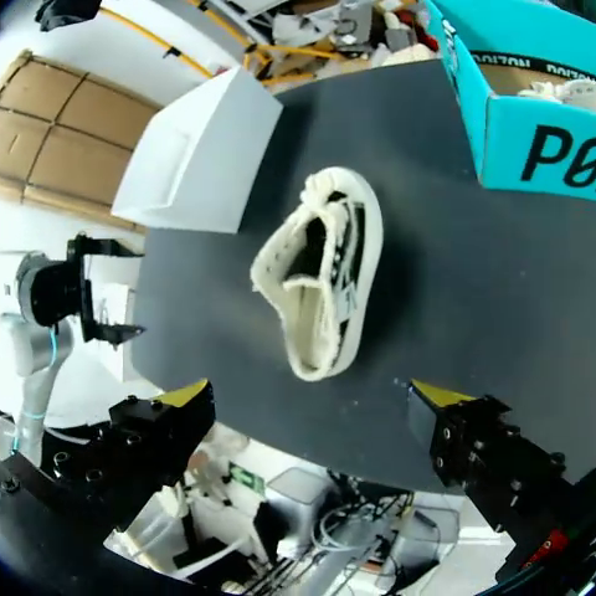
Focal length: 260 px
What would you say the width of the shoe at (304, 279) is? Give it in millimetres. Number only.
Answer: 134
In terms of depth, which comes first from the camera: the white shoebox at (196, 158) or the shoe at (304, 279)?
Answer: shoe
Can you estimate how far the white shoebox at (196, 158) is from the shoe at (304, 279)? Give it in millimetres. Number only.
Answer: 262
